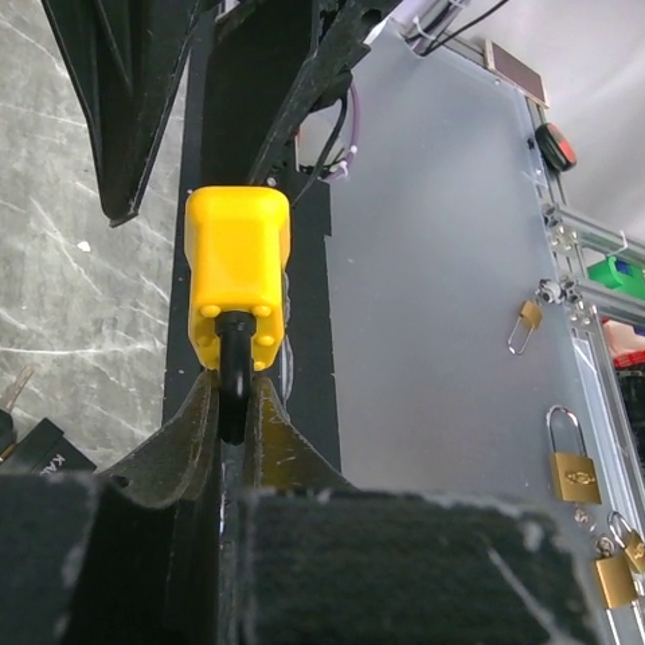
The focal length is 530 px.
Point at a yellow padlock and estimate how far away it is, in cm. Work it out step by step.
Location: (574, 470)
Opposite edges: (559, 406), (579, 502)
Apparent size = sqrt((579 - 559)^2 + (502 - 406)^2) = 98 px
True size ≈ 11.0 cm
Distance = focal length * true size / apparent size = 530 * 11.0 / 98 = 59.5 cm
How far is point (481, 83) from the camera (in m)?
0.806
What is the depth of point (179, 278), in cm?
44.3
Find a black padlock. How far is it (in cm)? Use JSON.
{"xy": [45, 453], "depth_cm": 32.4}
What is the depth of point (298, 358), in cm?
46.6
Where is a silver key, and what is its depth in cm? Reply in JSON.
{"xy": [6, 402], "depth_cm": 34.5}
